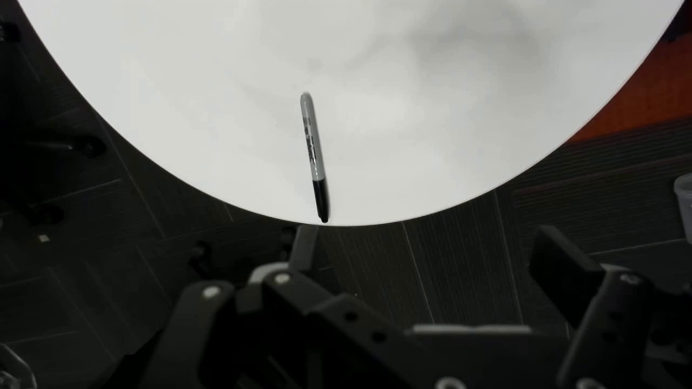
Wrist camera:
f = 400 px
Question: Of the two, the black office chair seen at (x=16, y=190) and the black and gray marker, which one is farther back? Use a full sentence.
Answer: Given the black office chair seen at (x=16, y=190) and the black and gray marker, the farther one from the lens is the black office chair.

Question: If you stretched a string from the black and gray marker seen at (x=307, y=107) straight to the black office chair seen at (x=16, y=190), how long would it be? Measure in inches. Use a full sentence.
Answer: The estimated distance from the black office chair seen at (x=16, y=190) to the black and gray marker seen at (x=307, y=107) is 62.5 inches.

